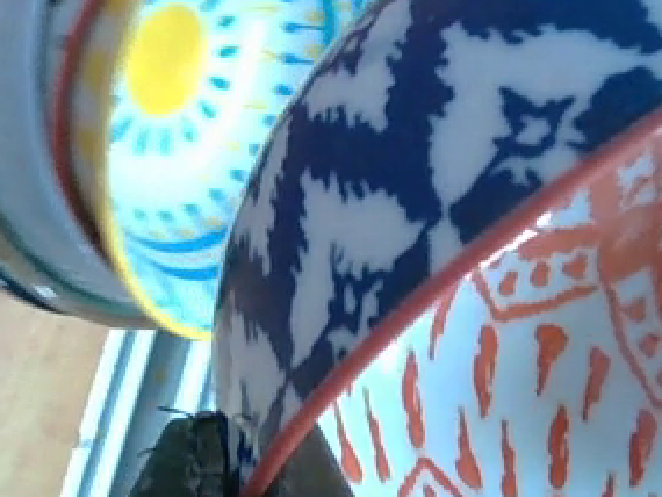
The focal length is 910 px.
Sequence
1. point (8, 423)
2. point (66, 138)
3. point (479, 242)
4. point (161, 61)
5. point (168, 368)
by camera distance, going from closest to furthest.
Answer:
point (479, 242)
point (66, 138)
point (161, 61)
point (8, 423)
point (168, 368)

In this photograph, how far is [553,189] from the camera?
0.063m

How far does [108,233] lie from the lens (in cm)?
18.1

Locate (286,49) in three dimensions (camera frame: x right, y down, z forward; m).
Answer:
(-0.013, -0.058, 0.262)

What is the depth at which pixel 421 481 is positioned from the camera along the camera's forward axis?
0.481 ft

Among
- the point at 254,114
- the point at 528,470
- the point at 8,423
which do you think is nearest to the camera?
the point at 528,470

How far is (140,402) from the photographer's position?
35.4 centimetres

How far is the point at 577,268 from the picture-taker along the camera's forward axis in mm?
150

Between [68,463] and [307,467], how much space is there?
268 mm

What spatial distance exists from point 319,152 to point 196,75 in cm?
17.7

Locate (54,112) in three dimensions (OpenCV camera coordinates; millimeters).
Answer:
(-57, -28, 181)

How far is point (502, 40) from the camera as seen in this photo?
0.232ft

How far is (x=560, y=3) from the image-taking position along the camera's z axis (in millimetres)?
70

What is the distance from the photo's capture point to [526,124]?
0.066 m

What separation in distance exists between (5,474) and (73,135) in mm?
169

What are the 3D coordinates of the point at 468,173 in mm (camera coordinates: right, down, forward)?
(10, -6, 68)

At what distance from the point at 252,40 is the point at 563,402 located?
0.473 ft

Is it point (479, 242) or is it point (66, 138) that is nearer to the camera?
point (479, 242)

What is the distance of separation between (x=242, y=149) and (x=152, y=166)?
31 mm

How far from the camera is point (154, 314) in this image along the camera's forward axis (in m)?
0.200

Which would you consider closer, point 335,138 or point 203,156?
point 335,138
